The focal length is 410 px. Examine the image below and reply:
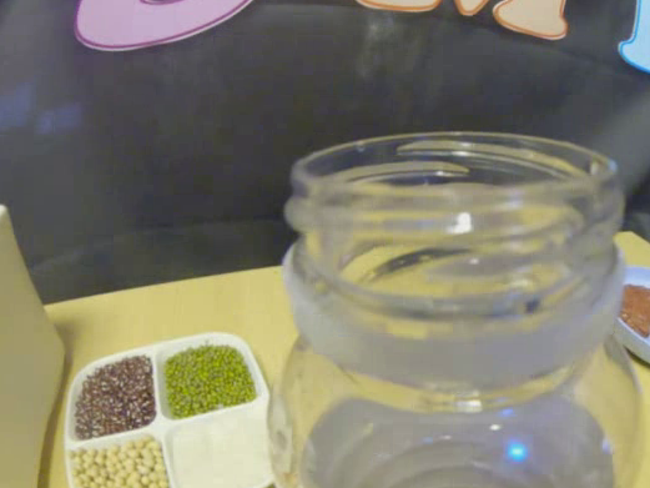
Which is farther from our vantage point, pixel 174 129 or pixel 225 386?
pixel 174 129

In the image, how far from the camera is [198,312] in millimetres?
355

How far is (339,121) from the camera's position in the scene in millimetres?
507

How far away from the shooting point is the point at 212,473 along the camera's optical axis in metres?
0.186

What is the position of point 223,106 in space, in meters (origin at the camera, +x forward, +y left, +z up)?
(0.469, 0.135, 0.193)

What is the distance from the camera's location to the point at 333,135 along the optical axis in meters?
0.514

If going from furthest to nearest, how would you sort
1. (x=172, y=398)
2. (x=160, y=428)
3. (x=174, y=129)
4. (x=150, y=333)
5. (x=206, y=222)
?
(x=206, y=222)
(x=174, y=129)
(x=150, y=333)
(x=172, y=398)
(x=160, y=428)

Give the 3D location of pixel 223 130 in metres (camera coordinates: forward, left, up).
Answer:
(0.483, 0.133, 0.162)

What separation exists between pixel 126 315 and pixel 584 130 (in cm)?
71.1

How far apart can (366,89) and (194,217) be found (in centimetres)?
28.0

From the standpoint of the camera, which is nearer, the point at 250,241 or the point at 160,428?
the point at 160,428

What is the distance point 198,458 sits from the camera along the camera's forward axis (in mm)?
194

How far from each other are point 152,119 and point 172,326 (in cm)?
29.2

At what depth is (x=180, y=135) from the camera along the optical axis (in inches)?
18.59

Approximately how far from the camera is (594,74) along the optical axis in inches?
20.76

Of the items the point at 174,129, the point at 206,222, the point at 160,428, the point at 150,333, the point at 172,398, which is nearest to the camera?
the point at 160,428

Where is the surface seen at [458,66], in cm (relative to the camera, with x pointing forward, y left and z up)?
(49.8, -15.5, 28.8)

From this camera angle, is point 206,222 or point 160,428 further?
point 206,222

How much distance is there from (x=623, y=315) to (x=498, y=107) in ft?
1.266

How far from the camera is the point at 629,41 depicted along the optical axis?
500 millimetres

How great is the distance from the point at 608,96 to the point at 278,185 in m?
0.563

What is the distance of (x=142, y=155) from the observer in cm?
47.1

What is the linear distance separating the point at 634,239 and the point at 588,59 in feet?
1.230
